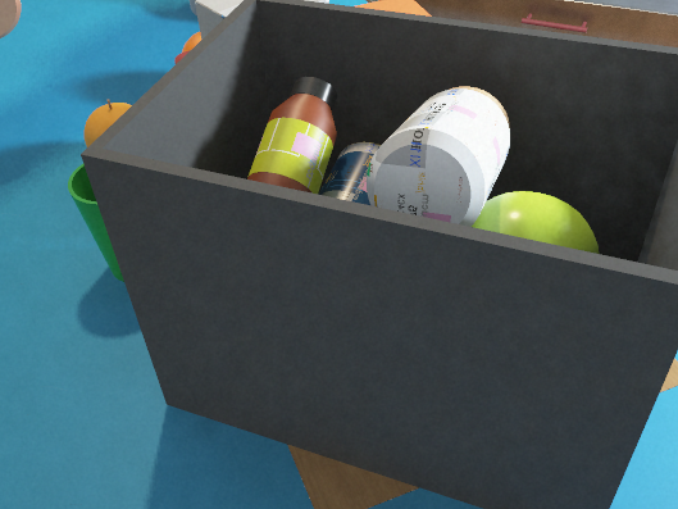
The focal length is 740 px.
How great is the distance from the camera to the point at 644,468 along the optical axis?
19.04 inches

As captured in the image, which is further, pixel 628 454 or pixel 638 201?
pixel 638 201

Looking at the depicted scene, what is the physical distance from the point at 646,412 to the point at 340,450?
0.203m

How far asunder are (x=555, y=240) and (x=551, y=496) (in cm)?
16.0

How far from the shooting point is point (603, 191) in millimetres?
509

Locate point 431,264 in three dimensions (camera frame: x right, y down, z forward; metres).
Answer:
(0.043, 0.005, 0.343)

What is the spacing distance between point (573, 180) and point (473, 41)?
0.119m

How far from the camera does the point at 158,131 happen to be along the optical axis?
0.434 meters

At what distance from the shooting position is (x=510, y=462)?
1.386 ft

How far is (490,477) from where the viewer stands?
440mm

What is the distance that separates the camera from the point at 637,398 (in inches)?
13.80

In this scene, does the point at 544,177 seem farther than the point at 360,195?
Yes

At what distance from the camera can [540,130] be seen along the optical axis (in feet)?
1.629

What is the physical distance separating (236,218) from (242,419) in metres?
0.189

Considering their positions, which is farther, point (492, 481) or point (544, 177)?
point (544, 177)

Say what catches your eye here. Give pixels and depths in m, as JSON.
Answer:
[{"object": "bottle", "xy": [297, 139], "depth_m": 0.463}, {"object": "jar", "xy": [442, 158], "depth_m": 0.360}]

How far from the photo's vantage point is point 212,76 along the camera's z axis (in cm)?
47.8

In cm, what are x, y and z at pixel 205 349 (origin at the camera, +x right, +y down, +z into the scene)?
(-8.4, 6.0, 46.5)
